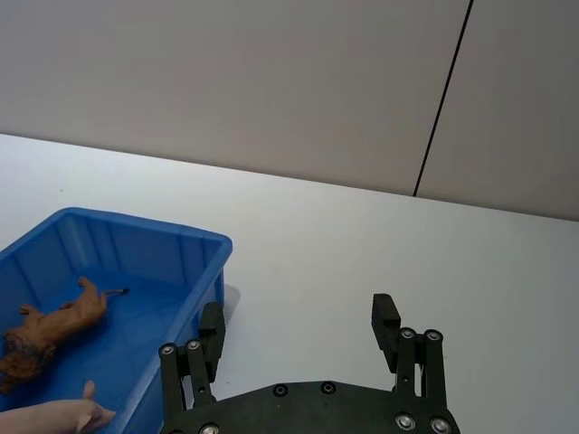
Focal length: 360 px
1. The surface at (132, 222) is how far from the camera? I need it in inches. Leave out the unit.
13.2
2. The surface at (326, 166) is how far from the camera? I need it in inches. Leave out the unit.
21.9
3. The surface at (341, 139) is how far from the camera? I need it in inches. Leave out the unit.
20.7
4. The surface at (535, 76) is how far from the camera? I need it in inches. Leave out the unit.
16.9
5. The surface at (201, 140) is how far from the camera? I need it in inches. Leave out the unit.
22.7
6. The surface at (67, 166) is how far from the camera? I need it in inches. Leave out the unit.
21.8
